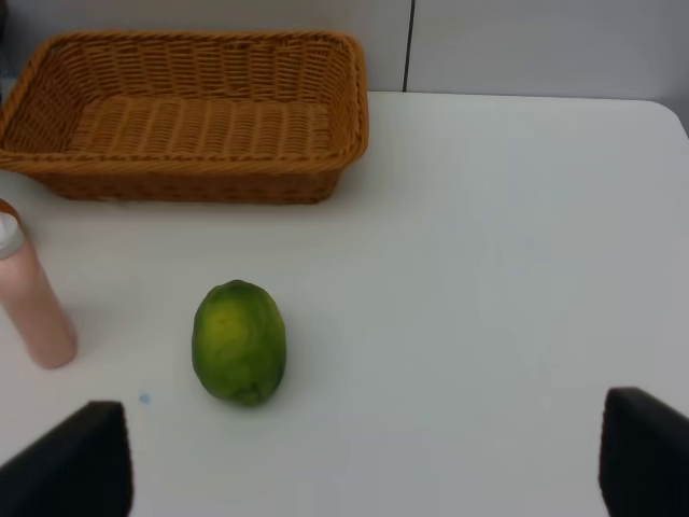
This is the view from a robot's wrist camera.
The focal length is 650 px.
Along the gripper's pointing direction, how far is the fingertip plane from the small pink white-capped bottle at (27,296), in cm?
25.2
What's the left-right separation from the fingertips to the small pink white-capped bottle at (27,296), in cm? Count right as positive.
-18.0
